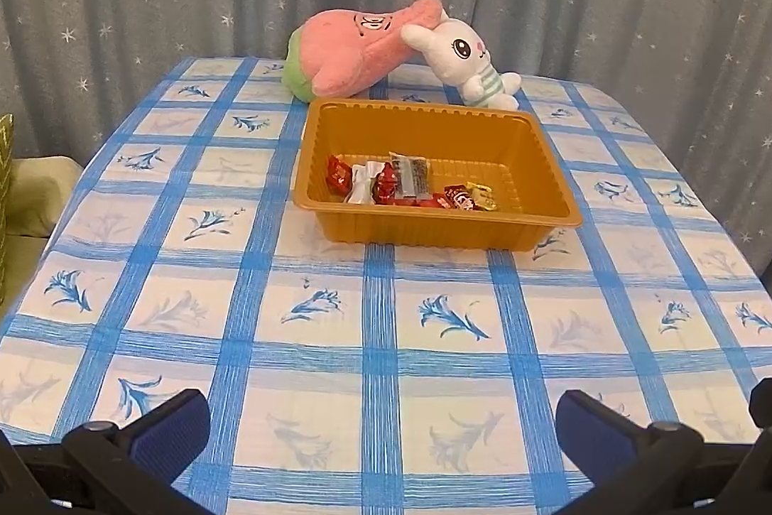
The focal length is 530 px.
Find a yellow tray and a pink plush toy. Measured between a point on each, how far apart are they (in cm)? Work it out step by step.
Yellow tray: at (502, 150), depth ≈ 63.1 cm
Pink plush toy: at (340, 51), depth ≈ 66.8 cm
Gap across the image ≈ 25.0 cm
Depth gap = 66.8 − 63.1 = 3.7 cm
Total distance = √(gap across the image² + depth gap²) = √(25.0² + 3.7²) = 25.3 cm
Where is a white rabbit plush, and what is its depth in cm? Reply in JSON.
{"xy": [454, 51], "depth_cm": 66.1}
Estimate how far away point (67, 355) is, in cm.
37.9
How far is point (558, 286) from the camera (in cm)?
49.6
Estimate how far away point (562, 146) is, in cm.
70.9
